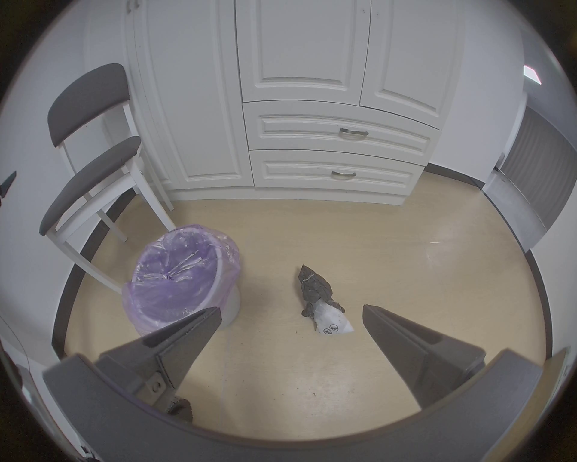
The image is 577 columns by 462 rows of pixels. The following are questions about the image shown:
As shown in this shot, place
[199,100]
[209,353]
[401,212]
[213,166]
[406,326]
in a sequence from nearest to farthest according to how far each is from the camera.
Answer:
[406,326]
[209,353]
[199,100]
[213,166]
[401,212]

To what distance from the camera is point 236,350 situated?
36.4 cm

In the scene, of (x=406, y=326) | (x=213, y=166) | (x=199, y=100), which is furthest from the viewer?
(x=213, y=166)

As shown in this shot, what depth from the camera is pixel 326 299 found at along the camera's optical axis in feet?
1.268

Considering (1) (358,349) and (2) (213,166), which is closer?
(1) (358,349)

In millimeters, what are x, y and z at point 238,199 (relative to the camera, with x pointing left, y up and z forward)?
(259, 166, 786)

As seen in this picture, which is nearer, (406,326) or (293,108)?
(406,326)

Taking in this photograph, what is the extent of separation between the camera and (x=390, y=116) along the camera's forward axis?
420mm

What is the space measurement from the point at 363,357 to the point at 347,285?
232 millimetres

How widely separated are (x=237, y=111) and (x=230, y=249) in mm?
477

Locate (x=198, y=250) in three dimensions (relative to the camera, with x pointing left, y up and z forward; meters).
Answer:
(0.209, -0.045, 0.333)

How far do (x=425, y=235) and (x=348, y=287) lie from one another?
0.535 meters

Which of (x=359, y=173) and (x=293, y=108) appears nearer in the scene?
(x=293, y=108)

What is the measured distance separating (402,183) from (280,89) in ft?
2.207

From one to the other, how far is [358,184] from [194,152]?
0.744 m

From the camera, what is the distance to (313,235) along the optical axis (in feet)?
2.080

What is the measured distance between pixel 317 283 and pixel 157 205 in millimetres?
511

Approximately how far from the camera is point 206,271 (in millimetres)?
292

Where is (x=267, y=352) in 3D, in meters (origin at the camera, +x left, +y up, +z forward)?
(0.058, -0.338, 0.365)

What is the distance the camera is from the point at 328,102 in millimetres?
419

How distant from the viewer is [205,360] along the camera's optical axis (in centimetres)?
33.7

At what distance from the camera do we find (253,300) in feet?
1.529

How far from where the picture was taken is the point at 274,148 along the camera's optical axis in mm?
562
